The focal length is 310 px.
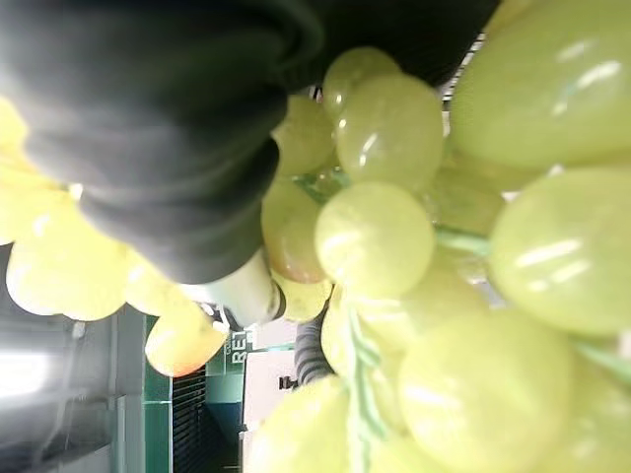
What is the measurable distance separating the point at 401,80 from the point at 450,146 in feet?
0.061

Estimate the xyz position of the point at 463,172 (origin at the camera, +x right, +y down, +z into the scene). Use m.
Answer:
(0.038, -0.018, 0.073)

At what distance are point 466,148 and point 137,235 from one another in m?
0.072

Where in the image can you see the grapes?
(444,277)

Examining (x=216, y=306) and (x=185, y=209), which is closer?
(x=185, y=209)

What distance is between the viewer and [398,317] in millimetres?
68

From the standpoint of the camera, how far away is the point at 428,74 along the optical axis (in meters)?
0.086

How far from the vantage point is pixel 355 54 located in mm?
75

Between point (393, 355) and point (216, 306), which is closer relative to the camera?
point (393, 355)

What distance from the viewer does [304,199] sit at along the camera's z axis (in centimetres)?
9.3

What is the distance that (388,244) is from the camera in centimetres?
6.4

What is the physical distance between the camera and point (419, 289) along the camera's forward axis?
0.224 ft

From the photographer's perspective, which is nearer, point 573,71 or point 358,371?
point 573,71

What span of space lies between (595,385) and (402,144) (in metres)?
0.058

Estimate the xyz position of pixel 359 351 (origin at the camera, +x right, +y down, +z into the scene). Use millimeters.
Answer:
(14, 23, 72)

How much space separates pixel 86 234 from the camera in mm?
103

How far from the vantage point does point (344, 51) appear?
0.257 ft

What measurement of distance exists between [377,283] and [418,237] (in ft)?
0.041
